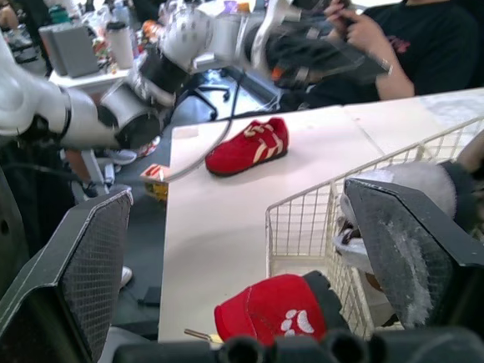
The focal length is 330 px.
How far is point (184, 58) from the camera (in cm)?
37.6
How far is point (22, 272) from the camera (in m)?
0.06
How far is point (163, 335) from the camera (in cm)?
36.1
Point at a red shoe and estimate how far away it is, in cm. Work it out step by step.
Location: (262, 143)
Endpoints: (205, 162), (287, 131)
Size in pixels = sqrt((287 - 205)^2 + (162 - 131)^2) = 88 px
Actual size ≈ 15.2 cm
Depth = focal length * actual size / size in pixels = 330 * 15.2 / 88 = 57.0 cm
